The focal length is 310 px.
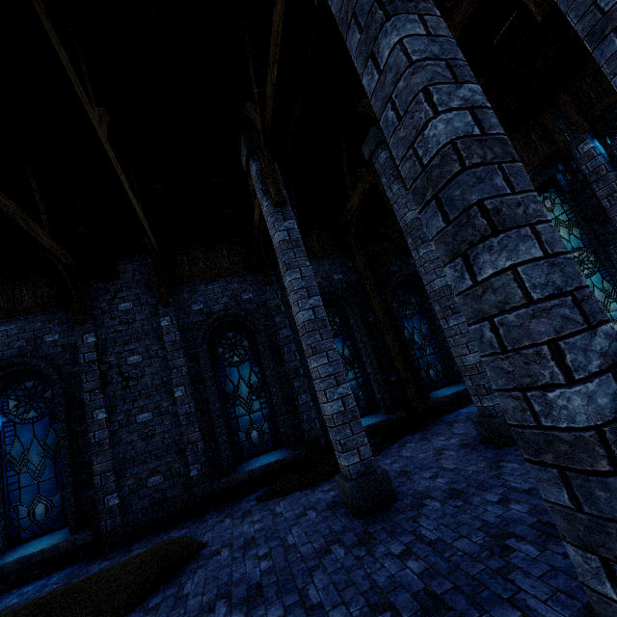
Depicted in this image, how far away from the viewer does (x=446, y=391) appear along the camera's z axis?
963 centimetres

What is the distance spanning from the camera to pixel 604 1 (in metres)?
3.23

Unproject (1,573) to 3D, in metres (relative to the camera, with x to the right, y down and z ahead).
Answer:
(-6.03, 5.20, 6.06)

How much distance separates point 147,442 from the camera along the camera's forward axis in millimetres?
7570

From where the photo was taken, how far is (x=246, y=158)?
6391mm

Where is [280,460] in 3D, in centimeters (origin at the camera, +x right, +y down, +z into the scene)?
(-71, 382, 775)

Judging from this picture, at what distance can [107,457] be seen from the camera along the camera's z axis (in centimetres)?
725

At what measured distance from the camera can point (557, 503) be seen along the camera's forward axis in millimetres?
1620

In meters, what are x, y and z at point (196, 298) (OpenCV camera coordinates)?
(-3.24, -0.29, 8.90)

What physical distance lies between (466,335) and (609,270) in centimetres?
487

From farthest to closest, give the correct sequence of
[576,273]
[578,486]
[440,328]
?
1. [440,328]
2. [576,273]
3. [578,486]

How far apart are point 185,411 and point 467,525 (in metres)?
6.58

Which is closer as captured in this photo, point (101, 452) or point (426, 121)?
point (426, 121)

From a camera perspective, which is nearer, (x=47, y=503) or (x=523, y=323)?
(x=523, y=323)

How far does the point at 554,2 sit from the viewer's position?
3717 millimetres

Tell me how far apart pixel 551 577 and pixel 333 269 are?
846 cm

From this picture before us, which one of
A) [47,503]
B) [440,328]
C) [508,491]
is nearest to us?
[508,491]

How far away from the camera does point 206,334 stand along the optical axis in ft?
28.2

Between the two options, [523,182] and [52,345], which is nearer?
[523,182]

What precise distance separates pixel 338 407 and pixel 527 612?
309cm

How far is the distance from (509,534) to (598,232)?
8.15 m

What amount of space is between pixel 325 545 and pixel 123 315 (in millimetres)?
7309

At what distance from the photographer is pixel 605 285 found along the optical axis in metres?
8.12
